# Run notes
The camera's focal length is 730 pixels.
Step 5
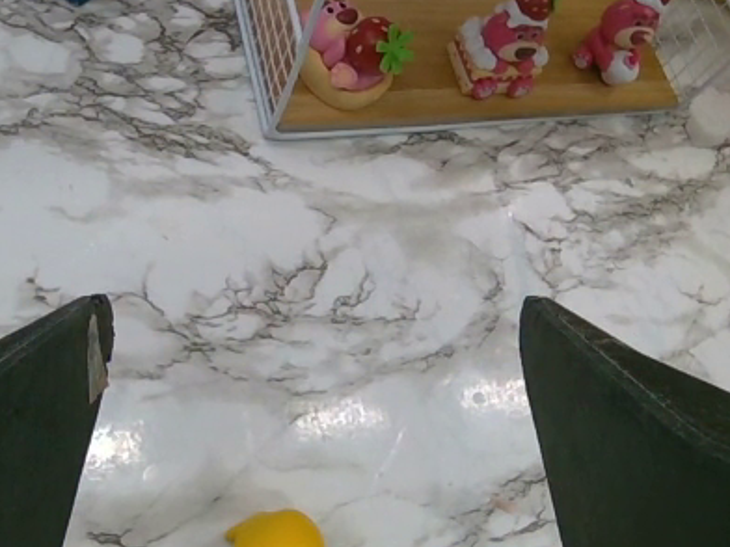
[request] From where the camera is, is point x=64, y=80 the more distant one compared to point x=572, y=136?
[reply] No.
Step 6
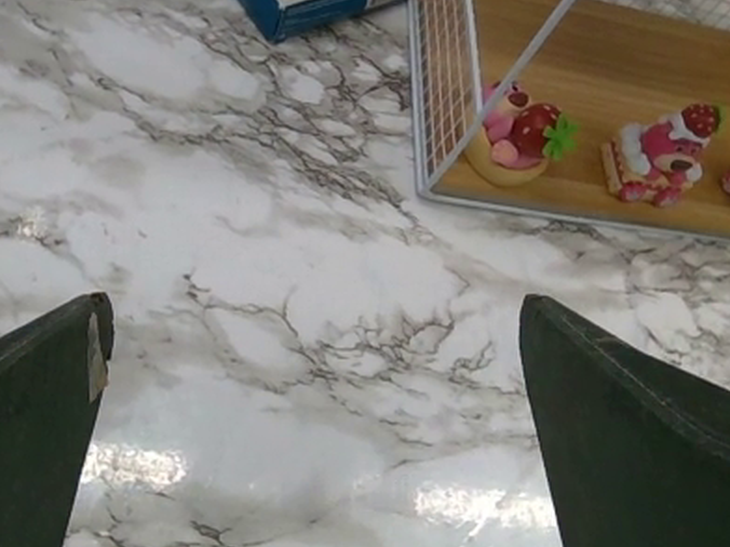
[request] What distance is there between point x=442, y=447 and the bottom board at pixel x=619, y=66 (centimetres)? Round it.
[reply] 31 cm.
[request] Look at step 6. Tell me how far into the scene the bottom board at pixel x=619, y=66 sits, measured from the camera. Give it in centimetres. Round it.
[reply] 52 cm.
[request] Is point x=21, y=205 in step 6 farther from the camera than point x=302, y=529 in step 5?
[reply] Yes.
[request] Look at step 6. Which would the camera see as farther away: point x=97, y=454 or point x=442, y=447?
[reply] Point x=442, y=447.
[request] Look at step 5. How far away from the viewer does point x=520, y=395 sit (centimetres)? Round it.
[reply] 40 cm.
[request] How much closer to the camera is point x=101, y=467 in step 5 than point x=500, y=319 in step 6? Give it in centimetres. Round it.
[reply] 10 cm.
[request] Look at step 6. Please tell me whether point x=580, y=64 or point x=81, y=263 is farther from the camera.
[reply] Point x=580, y=64.
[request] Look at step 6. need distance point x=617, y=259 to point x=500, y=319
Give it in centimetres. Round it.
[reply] 10 cm.
